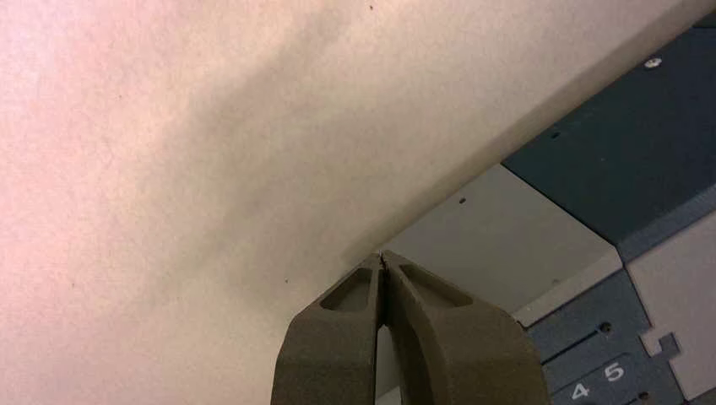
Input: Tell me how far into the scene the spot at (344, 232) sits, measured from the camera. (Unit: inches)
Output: Somewhere near 7.4in.
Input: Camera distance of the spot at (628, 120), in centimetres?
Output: Maybe 14.5cm.
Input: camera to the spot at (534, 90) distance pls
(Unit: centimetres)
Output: About 16.9cm from the camera.
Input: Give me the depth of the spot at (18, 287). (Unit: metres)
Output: Estimated at 0.175m.
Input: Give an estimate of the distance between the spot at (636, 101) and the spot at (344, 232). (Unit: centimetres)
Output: I'd say 14.1cm.
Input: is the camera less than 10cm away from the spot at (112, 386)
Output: No.
